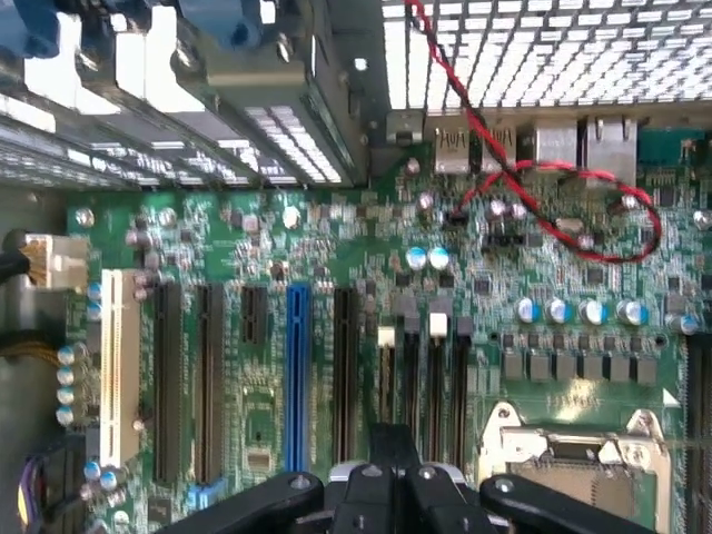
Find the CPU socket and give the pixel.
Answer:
[567, 444]

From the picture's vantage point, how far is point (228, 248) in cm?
20.0

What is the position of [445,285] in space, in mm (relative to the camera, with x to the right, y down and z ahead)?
(39, 6, 189)

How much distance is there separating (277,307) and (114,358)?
7.5 centimetres

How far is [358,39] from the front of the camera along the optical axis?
4.19 inches

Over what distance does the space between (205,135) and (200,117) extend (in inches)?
0.66

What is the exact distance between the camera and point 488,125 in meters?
0.164

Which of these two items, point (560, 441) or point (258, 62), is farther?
point (560, 441)

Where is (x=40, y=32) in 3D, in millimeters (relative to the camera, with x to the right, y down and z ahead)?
(-60, -46, 83)

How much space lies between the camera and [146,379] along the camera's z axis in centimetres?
20.4

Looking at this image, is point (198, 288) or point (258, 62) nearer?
point (258, 62)

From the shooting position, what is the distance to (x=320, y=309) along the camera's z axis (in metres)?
0.195

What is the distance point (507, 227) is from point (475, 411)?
0.079 metres

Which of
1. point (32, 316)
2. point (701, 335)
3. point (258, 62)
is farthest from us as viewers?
point (32, 316)

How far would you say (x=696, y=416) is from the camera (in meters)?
0.175

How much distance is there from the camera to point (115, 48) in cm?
8.8

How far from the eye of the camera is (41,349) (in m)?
0.197

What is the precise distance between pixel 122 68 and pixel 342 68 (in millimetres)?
52
